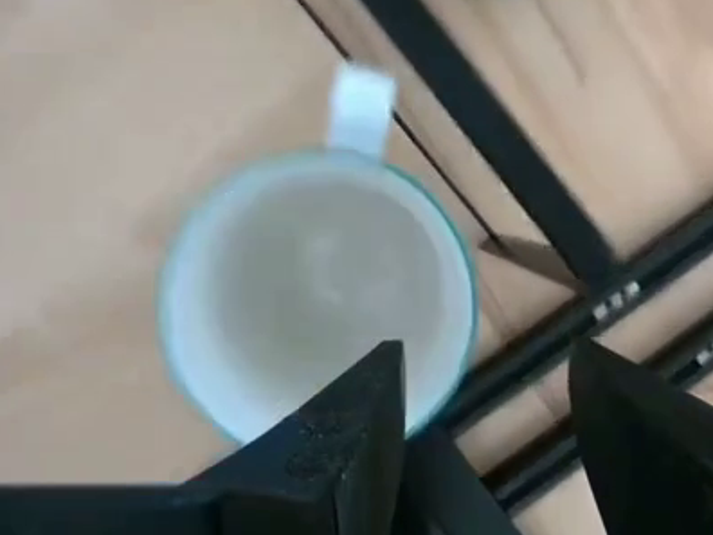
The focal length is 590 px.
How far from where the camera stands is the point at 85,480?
28.0 centimetres

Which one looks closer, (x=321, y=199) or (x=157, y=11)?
(x=321, y=199)

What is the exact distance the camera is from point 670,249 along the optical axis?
0.294 metres

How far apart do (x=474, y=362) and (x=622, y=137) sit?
148mm

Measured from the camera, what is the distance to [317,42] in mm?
261

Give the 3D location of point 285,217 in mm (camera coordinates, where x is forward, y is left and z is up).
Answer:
(172, 20, 14)

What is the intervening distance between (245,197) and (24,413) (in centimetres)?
18.0

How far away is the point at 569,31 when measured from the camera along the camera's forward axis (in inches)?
11.82

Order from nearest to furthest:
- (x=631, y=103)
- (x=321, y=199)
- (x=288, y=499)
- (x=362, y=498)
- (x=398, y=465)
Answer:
(x=288, y=499) → (x=362, y=498) → (x=398, y=465) → (x=321, y=199) → (x=631, y=103)

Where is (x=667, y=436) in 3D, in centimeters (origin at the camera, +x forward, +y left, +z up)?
(6.6, -3.7, -2.0)

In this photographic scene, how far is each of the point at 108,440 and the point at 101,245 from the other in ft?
0.284

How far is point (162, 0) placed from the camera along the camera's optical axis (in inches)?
10.24

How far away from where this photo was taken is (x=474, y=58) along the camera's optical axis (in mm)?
302

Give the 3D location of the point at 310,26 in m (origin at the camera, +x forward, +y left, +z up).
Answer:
(0.261, 0.019, 0.106)

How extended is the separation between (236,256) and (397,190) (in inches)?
1.92

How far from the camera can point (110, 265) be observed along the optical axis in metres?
0.270

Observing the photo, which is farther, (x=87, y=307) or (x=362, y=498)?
(x=87, y=307)

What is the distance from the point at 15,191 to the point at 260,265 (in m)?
0.151

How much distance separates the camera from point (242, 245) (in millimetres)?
170

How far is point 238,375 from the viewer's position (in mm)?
171

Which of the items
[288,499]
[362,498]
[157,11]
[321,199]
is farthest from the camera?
[157,11]

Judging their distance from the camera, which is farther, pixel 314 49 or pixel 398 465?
pixel 314 49

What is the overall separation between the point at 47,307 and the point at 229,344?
0.139 meters
